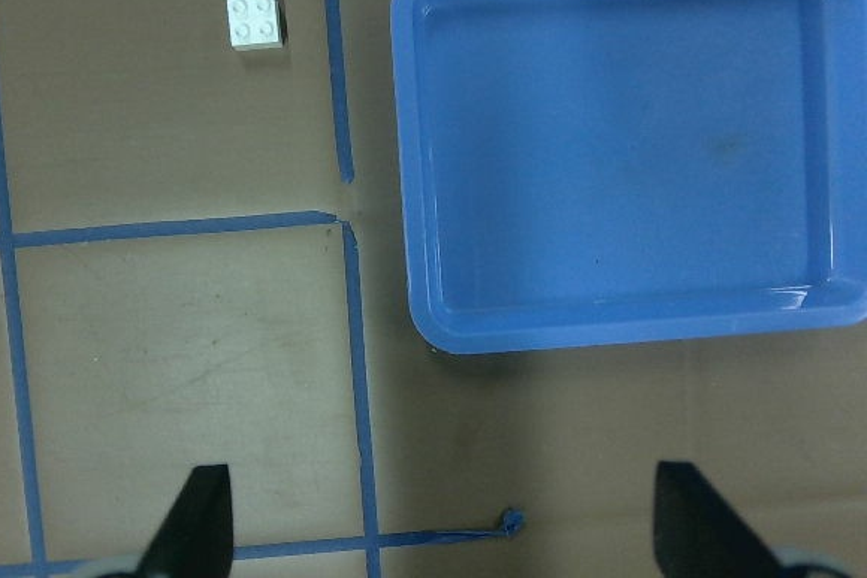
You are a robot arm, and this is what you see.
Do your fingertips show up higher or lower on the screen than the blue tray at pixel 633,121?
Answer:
In the picture, the fingertips appear lower than the blue tray at pixel 633,121.
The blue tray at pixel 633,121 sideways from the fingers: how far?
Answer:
It's 0.158 m to the right.
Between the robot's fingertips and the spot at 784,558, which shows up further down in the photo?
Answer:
In the photo, the spot at 784,558 appears further down.
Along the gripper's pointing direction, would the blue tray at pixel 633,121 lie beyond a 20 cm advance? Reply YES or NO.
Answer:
YES
